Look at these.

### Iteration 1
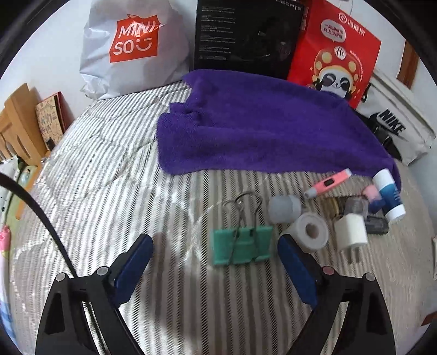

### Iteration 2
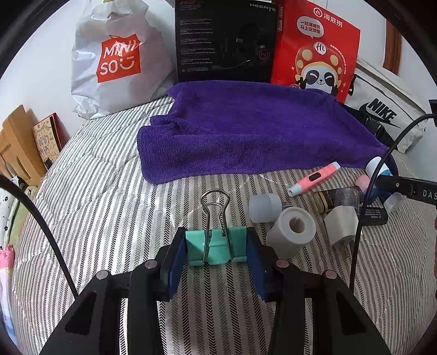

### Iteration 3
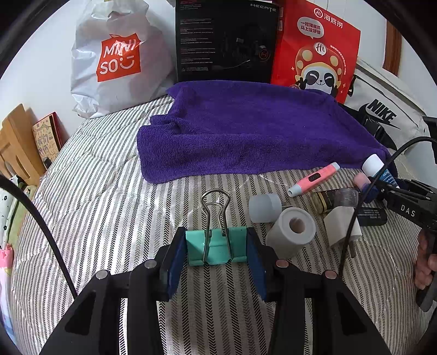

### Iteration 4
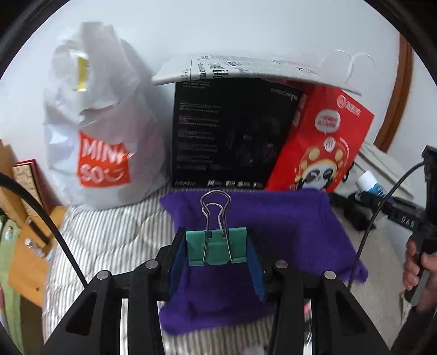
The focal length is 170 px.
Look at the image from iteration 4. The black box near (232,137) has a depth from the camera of twenty-seven centimetres.
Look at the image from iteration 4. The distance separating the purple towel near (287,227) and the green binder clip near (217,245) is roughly twenty-four centimetres.
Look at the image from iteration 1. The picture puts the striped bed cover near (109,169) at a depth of fifteen centimetres.
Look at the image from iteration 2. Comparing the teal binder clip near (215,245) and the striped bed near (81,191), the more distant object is the striped bed.
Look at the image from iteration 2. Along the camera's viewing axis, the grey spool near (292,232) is ten centimetres out.
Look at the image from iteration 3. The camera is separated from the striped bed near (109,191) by fifteen centimetres.
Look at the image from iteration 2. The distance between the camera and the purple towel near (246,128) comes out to twenty-two centimetres.
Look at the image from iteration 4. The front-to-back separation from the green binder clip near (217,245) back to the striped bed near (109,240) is twelve centimetres.
